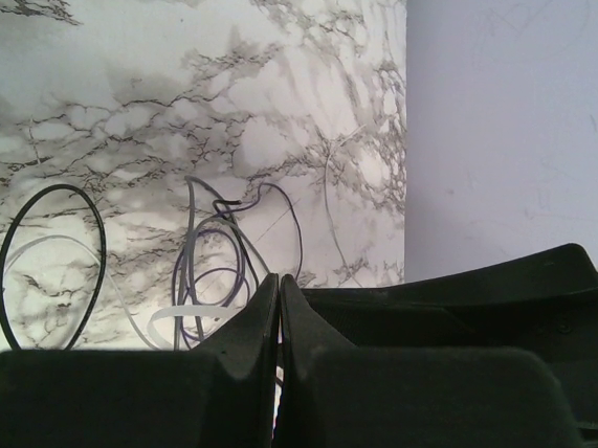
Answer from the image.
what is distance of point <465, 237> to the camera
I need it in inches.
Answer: 28.2 in
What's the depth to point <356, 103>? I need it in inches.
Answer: 20.4 in
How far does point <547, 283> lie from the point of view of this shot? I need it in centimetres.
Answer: 16.2 cm
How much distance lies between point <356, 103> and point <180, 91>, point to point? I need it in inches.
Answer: 11.5 in
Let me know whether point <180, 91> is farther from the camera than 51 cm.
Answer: no
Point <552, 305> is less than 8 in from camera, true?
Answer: yes
